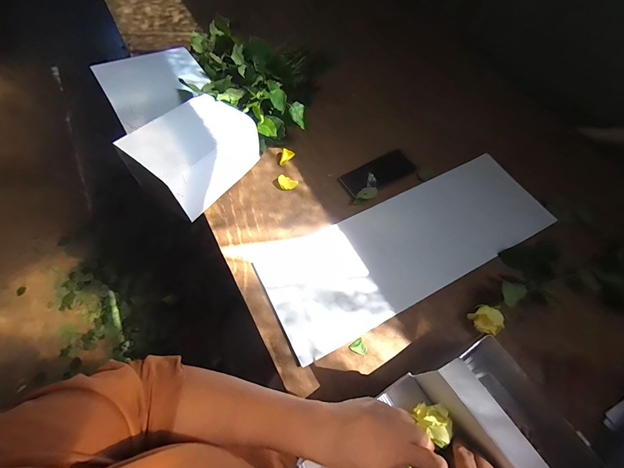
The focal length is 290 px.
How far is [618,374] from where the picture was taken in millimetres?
457

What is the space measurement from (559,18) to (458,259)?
0.709m

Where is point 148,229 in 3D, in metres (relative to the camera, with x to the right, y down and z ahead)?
(-0.897, -0.024, 1.598)

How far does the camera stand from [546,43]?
78.5 centimetres

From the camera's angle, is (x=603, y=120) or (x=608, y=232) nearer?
(x=608, y=232)

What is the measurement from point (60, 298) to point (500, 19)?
2.074m

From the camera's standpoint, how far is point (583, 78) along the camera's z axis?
77.5 centimetres

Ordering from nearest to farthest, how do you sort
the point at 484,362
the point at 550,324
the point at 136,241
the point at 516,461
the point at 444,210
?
the point at 516,461 < the point at 484,362 < the point at 550,324 < the point at 444,210 < the point at 136,241

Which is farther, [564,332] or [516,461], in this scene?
[564,332]

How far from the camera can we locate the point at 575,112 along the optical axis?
80.1cm

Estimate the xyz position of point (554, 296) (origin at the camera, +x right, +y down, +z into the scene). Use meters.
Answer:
(0.435, 0.112, 0.523)

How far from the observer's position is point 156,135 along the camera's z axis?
1.831 ft

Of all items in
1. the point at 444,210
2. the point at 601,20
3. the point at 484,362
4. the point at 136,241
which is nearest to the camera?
the point at 484,362

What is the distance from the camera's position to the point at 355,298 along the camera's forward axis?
0.527 meters

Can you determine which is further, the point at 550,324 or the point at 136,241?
the point at 136,241

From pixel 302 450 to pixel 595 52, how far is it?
109.9cm

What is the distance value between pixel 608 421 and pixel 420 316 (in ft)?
0.934

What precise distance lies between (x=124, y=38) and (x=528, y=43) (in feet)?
3.856

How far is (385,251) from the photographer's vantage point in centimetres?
65.7

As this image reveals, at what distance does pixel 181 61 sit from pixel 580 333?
0.971 metres

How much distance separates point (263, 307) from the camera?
52.5cm

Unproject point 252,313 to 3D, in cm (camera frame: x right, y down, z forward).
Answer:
(-10.6, 14.2, 52.3)

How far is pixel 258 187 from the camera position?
0.648 meters
